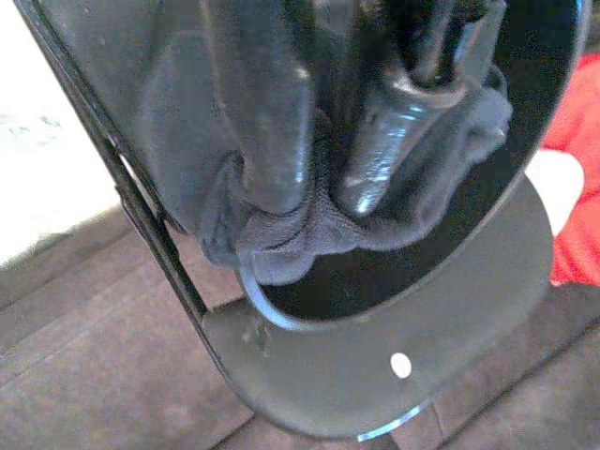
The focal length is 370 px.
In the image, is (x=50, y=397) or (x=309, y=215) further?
(x=50, y=397)

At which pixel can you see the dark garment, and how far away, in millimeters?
[309,239], 84 millimeters

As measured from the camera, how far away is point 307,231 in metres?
0.083

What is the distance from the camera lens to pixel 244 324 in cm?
33.6

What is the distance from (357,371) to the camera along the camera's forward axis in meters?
0.360

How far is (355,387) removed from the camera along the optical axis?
357mm

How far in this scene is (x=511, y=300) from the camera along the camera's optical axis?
0.396 m

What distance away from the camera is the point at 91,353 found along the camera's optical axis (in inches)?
20.17

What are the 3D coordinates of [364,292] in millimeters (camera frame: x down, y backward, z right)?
(59, -342, 58)

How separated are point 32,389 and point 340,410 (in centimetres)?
42.0

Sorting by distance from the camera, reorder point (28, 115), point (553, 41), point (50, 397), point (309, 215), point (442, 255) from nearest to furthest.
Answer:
point (309, 215) → point (553, 41) → point (442, 255) → point (50, 397) → point (28, 115)

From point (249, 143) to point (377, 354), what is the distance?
342 mm

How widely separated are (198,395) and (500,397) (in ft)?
2.142

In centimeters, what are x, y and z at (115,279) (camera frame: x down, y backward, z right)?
(7.6, -55.1, -27.4)

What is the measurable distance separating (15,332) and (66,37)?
431 mm

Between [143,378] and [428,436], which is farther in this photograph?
[428,436]

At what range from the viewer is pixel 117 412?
56.5 centimetres

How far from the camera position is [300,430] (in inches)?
13.63
